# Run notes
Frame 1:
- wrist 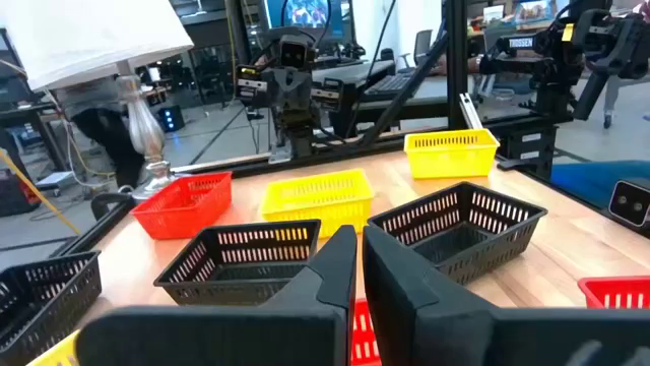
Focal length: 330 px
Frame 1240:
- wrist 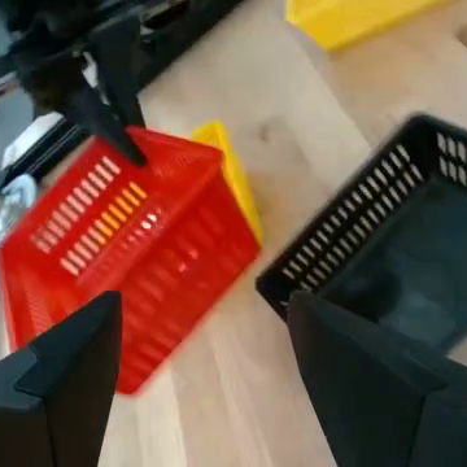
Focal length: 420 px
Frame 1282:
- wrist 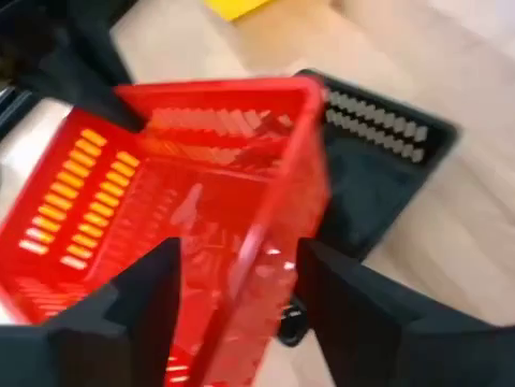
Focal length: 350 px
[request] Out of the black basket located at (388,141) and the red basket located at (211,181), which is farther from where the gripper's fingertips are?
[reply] the black basket
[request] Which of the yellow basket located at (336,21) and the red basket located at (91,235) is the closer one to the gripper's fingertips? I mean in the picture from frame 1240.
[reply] the red basket
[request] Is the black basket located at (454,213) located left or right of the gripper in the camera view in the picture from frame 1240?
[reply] right
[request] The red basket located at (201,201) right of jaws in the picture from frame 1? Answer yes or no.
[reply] no
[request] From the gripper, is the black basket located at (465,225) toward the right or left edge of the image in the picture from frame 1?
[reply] right
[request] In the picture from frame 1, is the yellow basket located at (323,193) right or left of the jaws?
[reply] left
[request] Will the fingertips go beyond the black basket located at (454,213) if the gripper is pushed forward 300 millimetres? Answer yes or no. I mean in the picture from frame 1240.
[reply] yes
